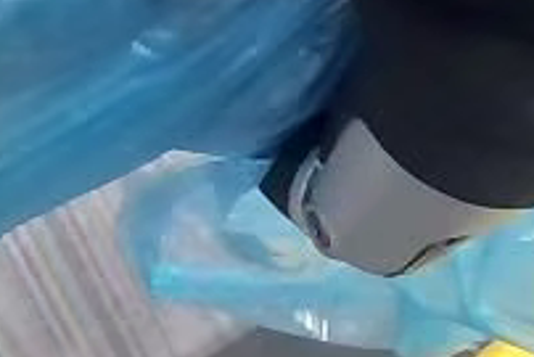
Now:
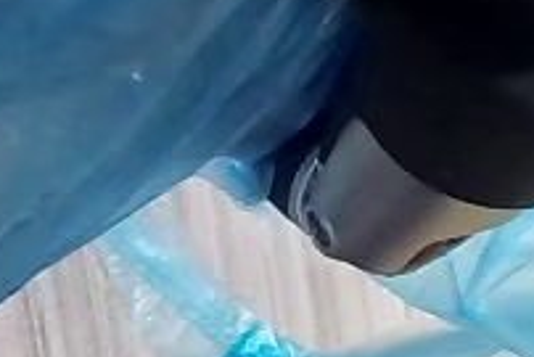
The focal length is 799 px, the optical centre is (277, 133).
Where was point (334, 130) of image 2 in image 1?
on the gripper
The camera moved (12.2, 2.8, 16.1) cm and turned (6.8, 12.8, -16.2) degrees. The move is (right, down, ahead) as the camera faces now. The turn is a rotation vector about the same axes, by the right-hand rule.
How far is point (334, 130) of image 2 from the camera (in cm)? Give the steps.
In image 1: it moves with the camera, so can't triangulate
Depth by eye ≈ 9.0 cm
